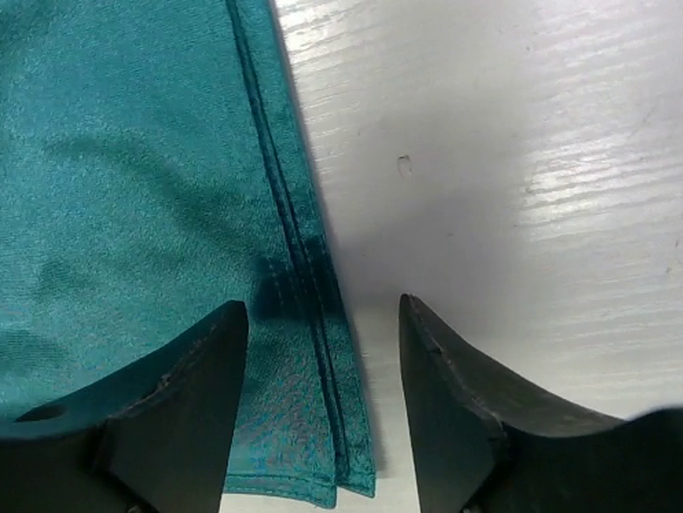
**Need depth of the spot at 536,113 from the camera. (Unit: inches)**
5 in

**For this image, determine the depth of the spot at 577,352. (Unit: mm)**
147 mm

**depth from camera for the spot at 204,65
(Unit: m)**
0.13 m

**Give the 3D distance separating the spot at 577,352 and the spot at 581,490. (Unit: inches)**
5 in

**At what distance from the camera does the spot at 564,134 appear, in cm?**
12 cm

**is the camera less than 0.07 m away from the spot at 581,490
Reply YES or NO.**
YES

